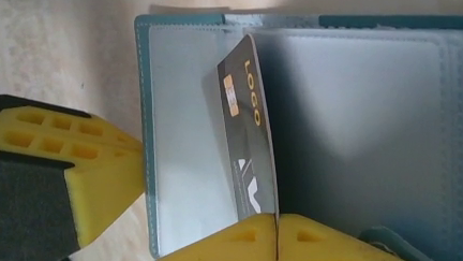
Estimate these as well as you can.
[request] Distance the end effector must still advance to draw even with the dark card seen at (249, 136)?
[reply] Something like 26 mm.
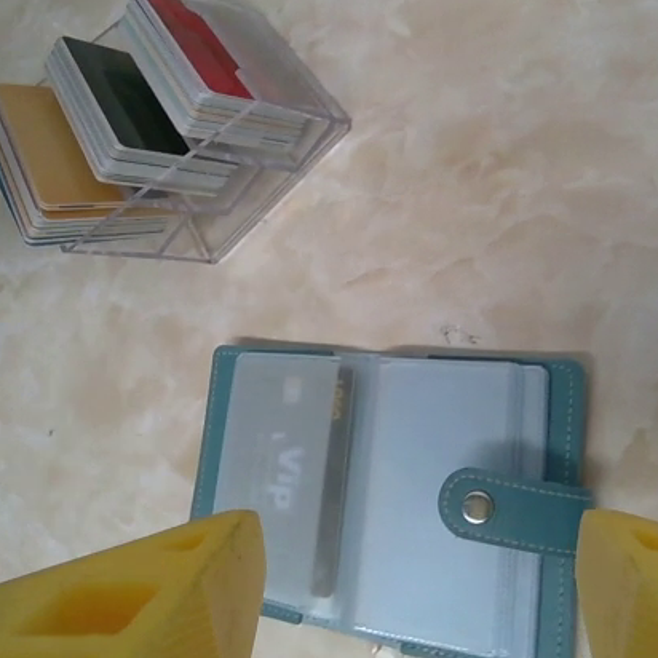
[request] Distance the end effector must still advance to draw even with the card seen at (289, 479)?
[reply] Something like 122 mm.
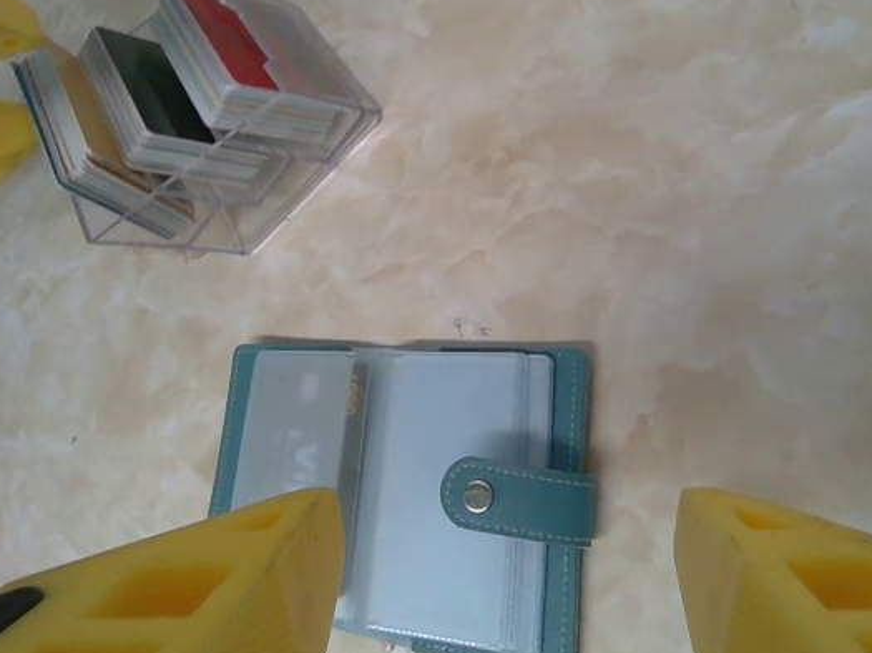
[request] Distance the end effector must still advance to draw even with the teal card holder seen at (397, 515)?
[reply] Something like 102 mm.
